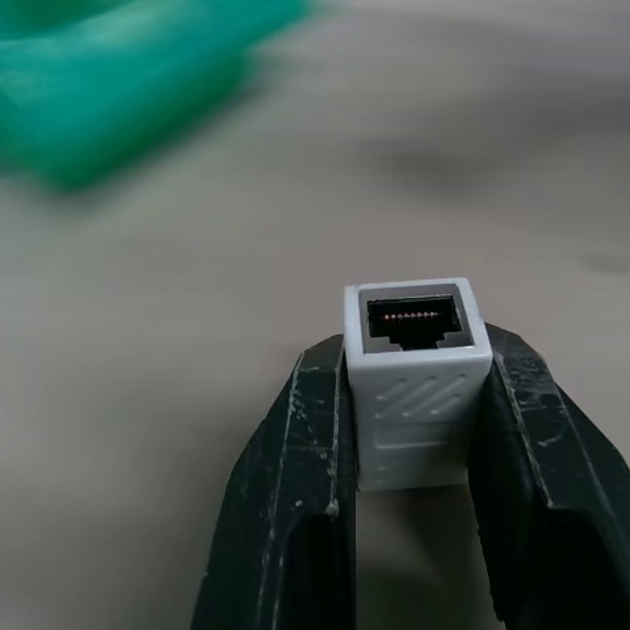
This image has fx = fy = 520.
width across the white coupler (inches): 0.8
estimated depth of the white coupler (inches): 2.9
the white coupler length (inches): 1.4
